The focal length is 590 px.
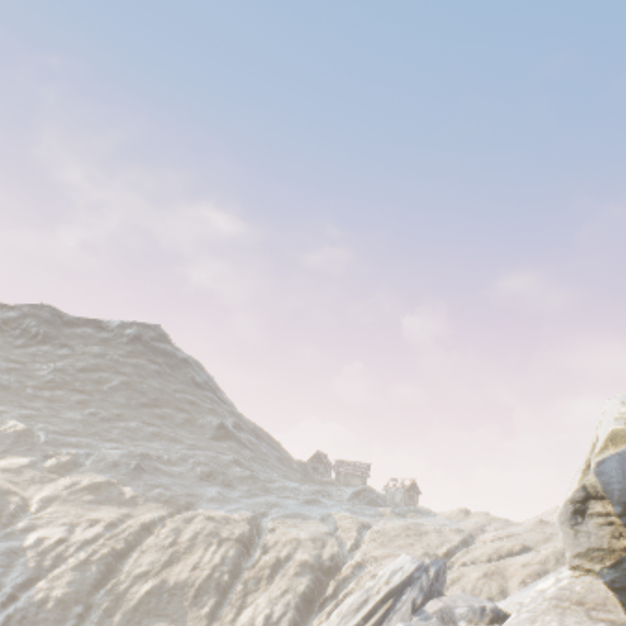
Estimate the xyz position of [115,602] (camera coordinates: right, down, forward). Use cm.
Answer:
(-1378, 2064, 4165)

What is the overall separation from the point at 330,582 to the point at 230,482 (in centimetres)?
3390

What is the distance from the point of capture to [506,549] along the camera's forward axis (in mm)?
49476

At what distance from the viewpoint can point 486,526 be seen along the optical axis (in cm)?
6501

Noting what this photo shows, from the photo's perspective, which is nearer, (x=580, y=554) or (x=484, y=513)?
(x=580, y=554)

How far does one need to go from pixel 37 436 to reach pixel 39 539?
94.7ft

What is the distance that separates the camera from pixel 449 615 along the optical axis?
2820 cm

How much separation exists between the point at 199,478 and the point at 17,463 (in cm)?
2058

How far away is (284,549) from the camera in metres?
50.7

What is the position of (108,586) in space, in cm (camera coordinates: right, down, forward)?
(-1489, 2027, 4346)

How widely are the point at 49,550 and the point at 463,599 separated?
3382 cm

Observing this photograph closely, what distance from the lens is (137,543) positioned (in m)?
51.5

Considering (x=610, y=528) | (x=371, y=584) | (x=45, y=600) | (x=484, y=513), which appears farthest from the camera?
(x=484, y=513)

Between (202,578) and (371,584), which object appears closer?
(371,584)

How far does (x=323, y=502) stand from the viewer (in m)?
77.1

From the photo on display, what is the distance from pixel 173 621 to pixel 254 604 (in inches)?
223

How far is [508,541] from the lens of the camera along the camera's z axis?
170 feet

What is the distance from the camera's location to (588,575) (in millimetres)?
24796

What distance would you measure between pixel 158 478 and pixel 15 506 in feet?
59.1

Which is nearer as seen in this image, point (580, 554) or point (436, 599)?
point (580, 554)

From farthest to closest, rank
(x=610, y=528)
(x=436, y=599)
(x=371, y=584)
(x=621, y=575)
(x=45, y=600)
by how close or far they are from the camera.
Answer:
(x=45, y=600) > (x=371, y=584) > (x=436, y=599) > (x=610, y=528) > (x=621, y=575)

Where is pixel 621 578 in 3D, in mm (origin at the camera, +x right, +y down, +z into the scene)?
(11919, 10326, 21607)

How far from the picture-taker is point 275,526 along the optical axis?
187ft
